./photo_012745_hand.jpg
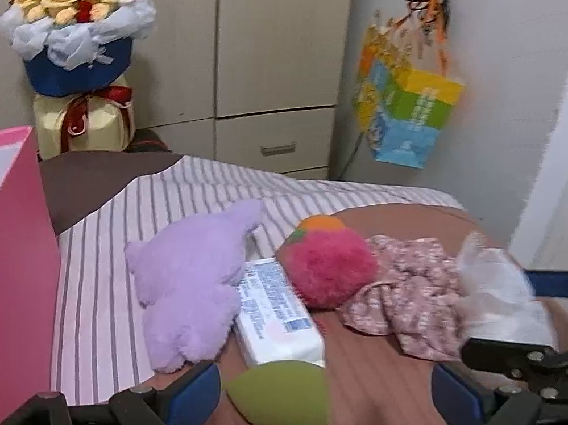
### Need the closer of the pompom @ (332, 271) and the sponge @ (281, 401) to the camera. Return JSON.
{"estimate": "sponge"}

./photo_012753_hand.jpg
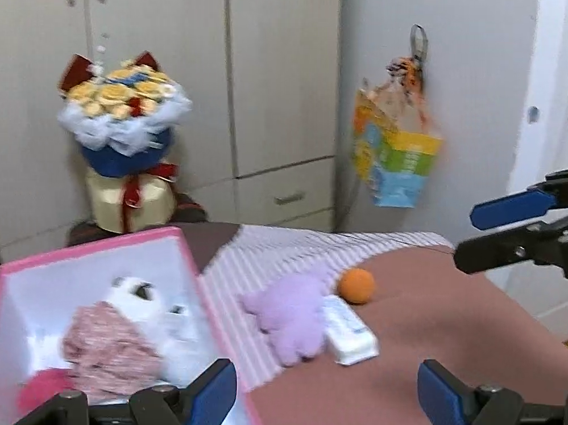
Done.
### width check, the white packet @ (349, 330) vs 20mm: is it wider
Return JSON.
{"estimate": true}

